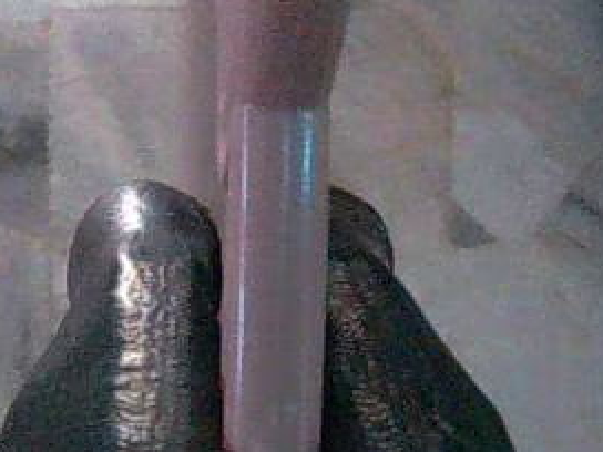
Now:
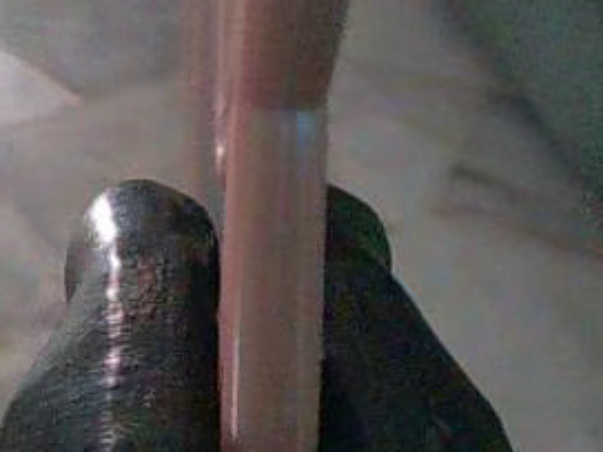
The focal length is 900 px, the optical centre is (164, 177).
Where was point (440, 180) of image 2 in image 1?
[552, 202]
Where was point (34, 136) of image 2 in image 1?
[145, 26]
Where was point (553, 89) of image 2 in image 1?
out of view
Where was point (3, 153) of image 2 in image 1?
[108, 36]
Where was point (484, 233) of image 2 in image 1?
[586, 273]
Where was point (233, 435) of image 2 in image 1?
on the gripper
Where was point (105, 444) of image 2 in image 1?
on the gripper
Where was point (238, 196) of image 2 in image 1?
moved
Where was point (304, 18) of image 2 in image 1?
on the gripper
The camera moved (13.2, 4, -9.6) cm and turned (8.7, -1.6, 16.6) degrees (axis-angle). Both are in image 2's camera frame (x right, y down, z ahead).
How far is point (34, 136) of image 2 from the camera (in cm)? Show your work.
Same point in image 1: (145, 26)
Lens distortion: small
With the camera's turn undone = (145, 26) rotated by (-8.7, 1.6, -16.6) degrees = (148, 170)
Parallax in x = 148 - 34 = 114 px
Pixels from centre = 148 - 164 = -16 px
Depth = (focal length * move right - pixels from centre * move ahead) / parallax = (900 * 13.2 - (-16) * (-9.6)) / 114 = (11880 - 153.6) / 114 = 11726.4 / 114 = 102.9 cm
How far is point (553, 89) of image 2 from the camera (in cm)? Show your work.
Same point in image 1: out of view, so can't triangulate
Depth: about 96.0 cm
